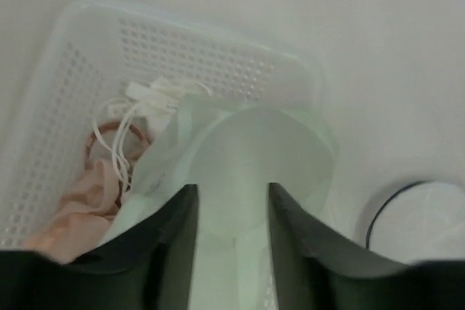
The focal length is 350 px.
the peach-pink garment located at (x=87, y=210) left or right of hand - Left.
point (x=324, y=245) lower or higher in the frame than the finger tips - Lower.
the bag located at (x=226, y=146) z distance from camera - 35.5 cm.
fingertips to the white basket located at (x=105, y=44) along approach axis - 24.1 cm.
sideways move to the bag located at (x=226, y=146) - Left 0.6 cm.
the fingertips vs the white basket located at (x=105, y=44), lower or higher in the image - Lower.
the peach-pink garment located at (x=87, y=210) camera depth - 32.6 cm.
